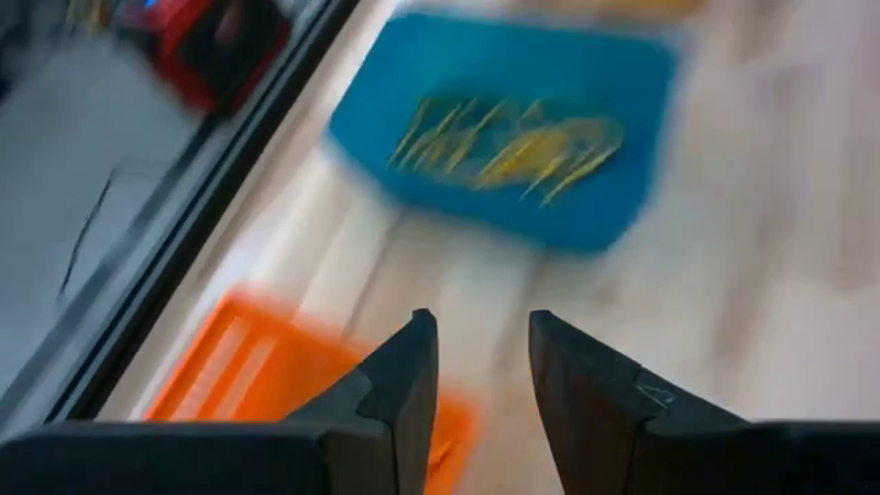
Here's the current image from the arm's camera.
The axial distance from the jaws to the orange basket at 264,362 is 13.6 cm.
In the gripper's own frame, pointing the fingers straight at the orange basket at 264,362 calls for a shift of 12.1 cm left and 10.2 cm down.
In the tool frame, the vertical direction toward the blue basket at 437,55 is up.
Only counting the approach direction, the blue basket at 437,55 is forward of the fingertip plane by 25.6 cm.
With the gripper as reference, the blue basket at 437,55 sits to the left.
